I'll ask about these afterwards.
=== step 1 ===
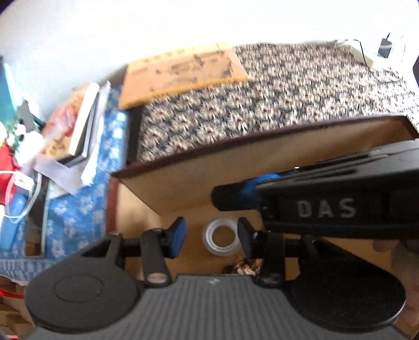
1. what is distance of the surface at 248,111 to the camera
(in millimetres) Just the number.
292
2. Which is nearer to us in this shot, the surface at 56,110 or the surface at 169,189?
surface at 169,189
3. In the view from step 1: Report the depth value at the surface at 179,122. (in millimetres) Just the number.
294
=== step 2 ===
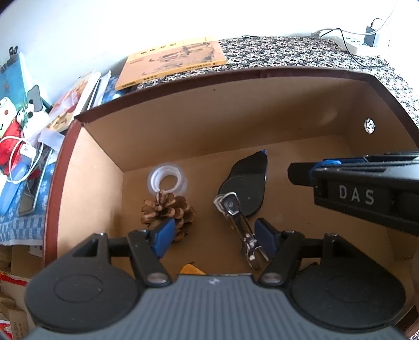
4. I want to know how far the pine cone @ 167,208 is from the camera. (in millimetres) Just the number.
158
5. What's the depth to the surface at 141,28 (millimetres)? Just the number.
383
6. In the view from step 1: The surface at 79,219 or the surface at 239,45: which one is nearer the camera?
surface at 79,219
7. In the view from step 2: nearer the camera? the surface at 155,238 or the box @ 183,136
surface at 155,238
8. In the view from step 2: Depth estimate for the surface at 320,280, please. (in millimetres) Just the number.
53
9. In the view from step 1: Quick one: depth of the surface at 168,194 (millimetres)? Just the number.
175
